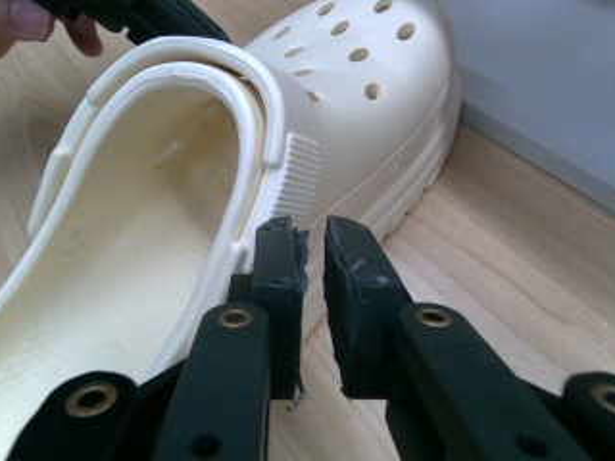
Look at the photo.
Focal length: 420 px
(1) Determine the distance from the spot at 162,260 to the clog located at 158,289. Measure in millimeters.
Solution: I get 13 millimetres.
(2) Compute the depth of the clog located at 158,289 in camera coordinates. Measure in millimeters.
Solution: Roughly 178 millimetres.
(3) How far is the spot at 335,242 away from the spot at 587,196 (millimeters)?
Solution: Somewhere around 150 millimetres.
